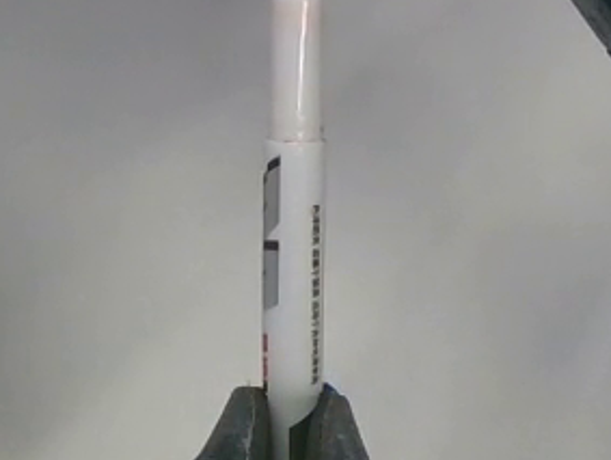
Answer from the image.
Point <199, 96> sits 39.9 cm from the camera.
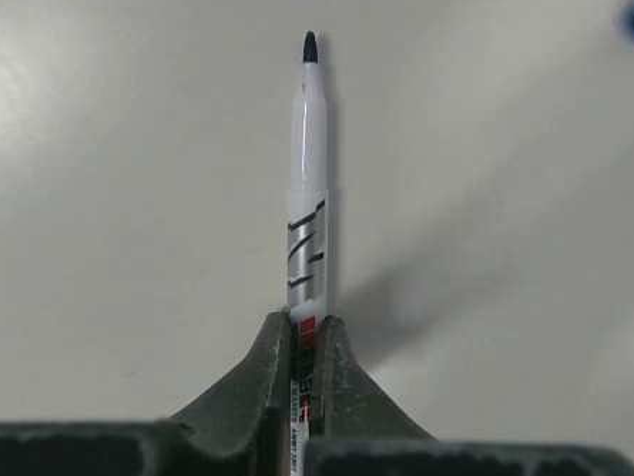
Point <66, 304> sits 14.7 cm from the camera.
